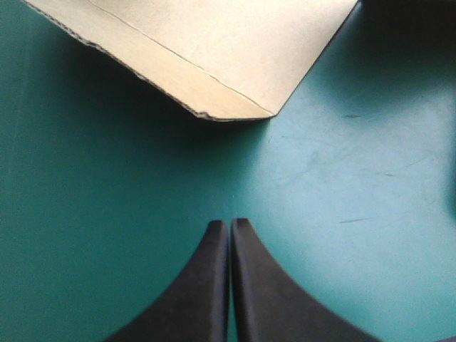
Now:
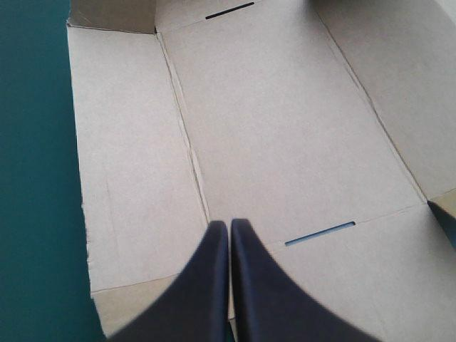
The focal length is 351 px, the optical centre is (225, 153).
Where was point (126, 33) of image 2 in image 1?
out of view
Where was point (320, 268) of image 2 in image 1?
[329, 227]
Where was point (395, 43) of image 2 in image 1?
out of view
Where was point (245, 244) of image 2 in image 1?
on the gripper
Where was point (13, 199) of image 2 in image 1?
out of view
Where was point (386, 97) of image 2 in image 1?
out of view
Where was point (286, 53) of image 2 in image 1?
out of view
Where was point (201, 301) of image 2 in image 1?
on the gripper
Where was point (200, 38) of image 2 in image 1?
out of view
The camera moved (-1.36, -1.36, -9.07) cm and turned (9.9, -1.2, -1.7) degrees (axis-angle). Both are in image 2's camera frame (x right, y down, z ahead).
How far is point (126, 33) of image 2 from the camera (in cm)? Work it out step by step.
In image 1: out of view, so can't triangulate
Depth ≈ 40.0 cm
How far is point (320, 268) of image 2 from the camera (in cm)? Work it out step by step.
In image 1: (329, 227)
Lens distortion: small
Corrected for the turn = (329, 227) rotated by (-9.9, 1.2, 1.7) degrees = (340, 298)
Disparity in y = 298 − 268 = 30 px
Pixels from centre = 298 − 153 = 145 px
Depth = (focal length × move down − pixels from centre × move ahead) / disparity = (351 × (-1.36) − 145 × (-9.07)) / 30 = (-477.36 − (-1315.15)) / 30 = 837.79 / 30 = 27.9 cm
